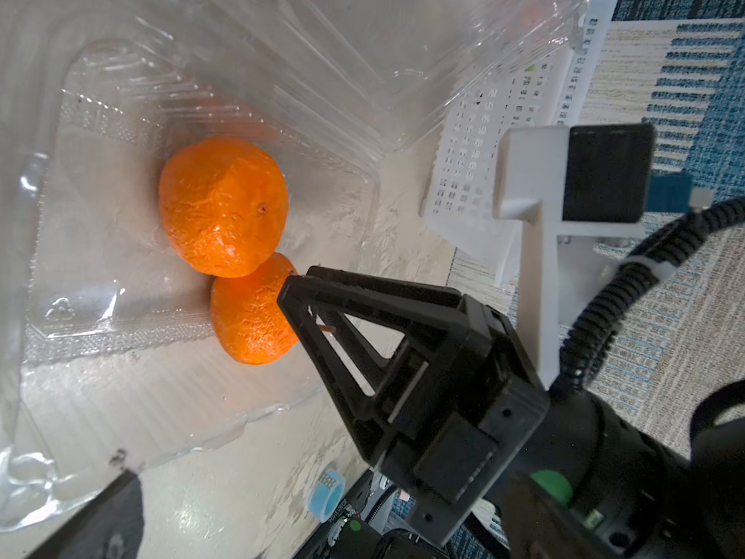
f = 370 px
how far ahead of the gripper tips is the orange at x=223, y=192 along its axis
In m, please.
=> Approx. 0.076 m.
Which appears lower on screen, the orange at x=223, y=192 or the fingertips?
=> The fingertips.
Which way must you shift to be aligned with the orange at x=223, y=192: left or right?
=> Left.
